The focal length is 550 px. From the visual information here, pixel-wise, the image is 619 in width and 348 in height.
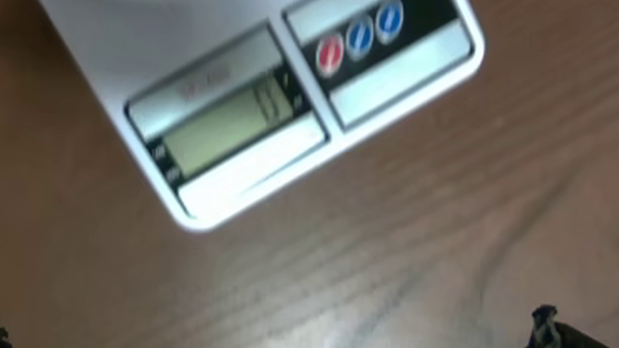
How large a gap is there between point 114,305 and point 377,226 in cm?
12.2

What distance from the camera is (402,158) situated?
25.0 cm

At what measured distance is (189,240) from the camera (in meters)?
0.238

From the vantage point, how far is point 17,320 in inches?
8.99

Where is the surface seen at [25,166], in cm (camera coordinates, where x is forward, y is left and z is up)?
(22.5, 12.2, 0.3)

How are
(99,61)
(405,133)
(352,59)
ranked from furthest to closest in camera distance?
(405,133)
(352,59)
(99,61)

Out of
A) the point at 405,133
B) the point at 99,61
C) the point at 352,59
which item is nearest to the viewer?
the point at 99,61

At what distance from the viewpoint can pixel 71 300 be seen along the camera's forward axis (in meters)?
0.231

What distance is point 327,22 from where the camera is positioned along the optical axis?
0.221m

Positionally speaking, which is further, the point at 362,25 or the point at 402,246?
the point at 402,246

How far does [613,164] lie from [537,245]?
2.07 inches

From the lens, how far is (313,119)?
0.743ft

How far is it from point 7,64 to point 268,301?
153 mm

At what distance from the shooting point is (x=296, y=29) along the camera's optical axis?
0.716 ft

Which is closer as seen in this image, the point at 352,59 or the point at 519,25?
the point at 352,59

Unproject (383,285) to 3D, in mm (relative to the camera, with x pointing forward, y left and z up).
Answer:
(253, -33, -51)

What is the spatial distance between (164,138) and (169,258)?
5.7 cm

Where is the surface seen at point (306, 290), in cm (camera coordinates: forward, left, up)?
(24.7, 0.2, -5.2)

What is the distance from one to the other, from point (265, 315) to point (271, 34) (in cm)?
12.3

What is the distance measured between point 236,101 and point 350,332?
11.7 cm

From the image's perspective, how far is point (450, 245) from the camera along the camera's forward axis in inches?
10.10

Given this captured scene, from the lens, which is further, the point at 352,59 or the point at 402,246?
the point at 402,246

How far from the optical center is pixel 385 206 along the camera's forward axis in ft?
0.821
